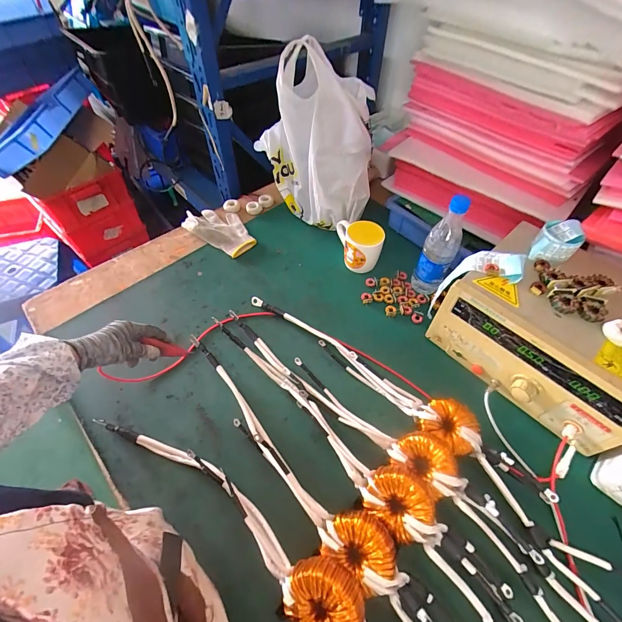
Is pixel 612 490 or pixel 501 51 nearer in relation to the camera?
pixel 612 490

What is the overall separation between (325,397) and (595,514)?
1.451ft

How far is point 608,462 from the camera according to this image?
1.656 ft

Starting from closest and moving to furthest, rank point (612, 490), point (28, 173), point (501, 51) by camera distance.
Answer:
point (612, 490) < point (501, 51) < point (28, 173)

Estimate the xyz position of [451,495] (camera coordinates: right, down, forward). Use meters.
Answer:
(0.197, 0.258, 0.463)

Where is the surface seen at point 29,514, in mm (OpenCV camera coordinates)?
(-165, 120, 195)

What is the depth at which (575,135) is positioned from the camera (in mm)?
579

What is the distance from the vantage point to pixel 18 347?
0.431m

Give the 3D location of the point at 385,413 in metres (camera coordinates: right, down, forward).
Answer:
(0.132, 0.181, 0.585)

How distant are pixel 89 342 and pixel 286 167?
554 mm

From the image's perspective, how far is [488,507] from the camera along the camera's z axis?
44.6 centimetres

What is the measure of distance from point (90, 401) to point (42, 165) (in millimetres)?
1066

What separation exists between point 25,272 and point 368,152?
114.0 centimetres

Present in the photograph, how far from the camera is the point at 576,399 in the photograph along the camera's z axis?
19.62 inches

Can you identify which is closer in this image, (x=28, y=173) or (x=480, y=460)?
(x=480, y=460)

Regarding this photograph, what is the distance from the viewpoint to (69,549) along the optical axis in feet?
0.655

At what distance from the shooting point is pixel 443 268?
683 mm

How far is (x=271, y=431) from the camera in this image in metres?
0.570

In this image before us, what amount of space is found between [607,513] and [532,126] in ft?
2.181

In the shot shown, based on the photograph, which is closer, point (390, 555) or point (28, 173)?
point (390, 555)

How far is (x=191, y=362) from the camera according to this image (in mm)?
630

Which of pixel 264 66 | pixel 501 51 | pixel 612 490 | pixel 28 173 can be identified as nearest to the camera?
pixel 612 490

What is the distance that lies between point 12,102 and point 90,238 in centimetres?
58.5
